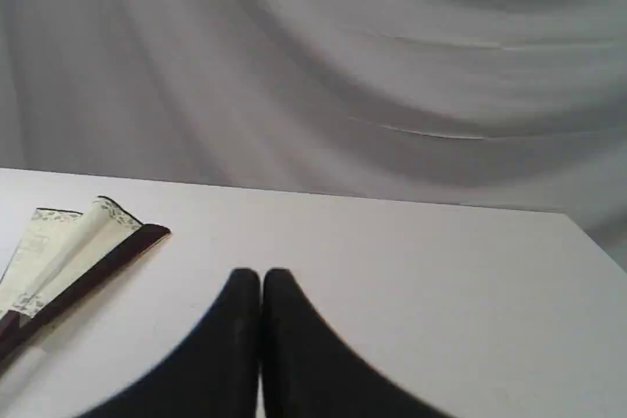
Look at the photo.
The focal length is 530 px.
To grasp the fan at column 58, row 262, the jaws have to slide left.
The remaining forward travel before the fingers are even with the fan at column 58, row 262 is thirty-three centimetres.
